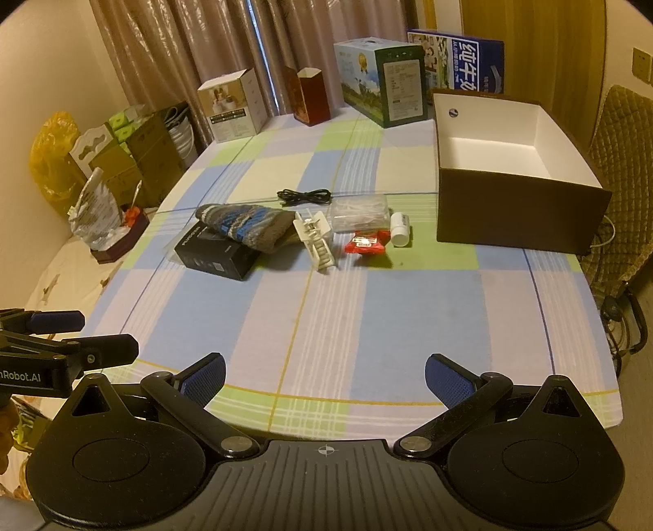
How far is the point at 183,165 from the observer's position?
4.958 ft

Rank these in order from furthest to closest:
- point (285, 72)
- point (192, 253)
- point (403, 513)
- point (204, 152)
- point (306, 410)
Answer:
point (204, 152) > point (285, 72) > point (192, 253) > point (306, 410) > point (403, 513)

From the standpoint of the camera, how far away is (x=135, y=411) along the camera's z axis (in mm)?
74

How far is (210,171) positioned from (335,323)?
55.0 centimetres

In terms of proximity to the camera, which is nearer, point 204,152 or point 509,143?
point 509,143

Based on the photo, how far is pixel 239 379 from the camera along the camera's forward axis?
0.32 metres

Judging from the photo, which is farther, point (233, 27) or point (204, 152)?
point (233, 27)

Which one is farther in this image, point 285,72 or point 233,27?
point 233,27

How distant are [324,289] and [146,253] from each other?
1.242 ft

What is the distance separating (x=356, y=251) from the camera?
377 millimetres

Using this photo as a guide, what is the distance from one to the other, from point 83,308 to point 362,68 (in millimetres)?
1222

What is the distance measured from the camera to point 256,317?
373mm

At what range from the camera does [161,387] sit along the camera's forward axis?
0.255 ft

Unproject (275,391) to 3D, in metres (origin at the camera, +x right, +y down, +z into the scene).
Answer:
(-0.052, 0.114, 0.303)

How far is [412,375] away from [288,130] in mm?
708

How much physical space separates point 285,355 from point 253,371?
4.1 centimetres

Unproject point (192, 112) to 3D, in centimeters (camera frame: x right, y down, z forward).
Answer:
(-80.0, -102.7, 150.8)

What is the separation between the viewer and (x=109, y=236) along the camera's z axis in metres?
1.01

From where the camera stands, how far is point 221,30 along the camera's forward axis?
1.15 m

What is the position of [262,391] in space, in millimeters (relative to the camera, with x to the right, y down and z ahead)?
(-67, 116, 306)

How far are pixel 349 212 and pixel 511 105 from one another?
0.43m

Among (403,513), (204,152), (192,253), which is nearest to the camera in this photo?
(403,513)

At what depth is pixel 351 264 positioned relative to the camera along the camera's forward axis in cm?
40.1
